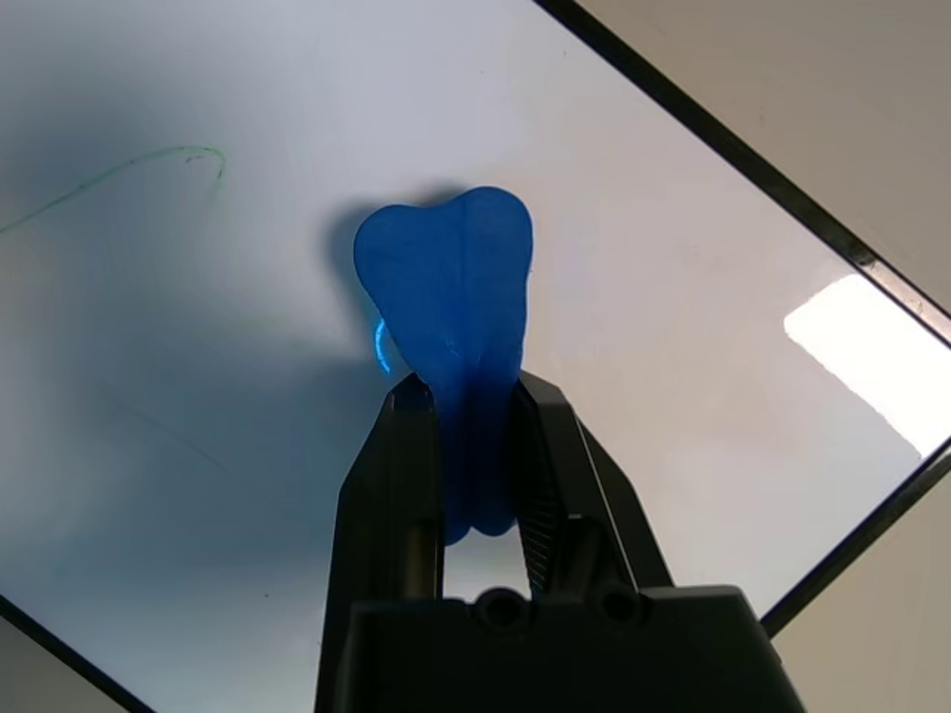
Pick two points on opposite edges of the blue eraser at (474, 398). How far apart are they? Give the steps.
True size ≈ 7.3 cm
Edges: (435, 203), (502, 534)
Size in the image = √((502 − 435)² + (534 − 203)²) = 338 px
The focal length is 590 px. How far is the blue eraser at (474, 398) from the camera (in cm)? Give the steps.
Depth = focal length × true size ÷ size in the image = 590 × 7.3 ÷ 338 = 12.7 cm
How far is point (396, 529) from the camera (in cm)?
7.9
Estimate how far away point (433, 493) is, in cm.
8.5
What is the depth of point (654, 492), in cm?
16.2
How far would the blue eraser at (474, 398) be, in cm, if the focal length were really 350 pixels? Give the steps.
Depth = focal length × true size ÷ size in the image = 350 × 7.3 ÷ 338 = 7.6 cm
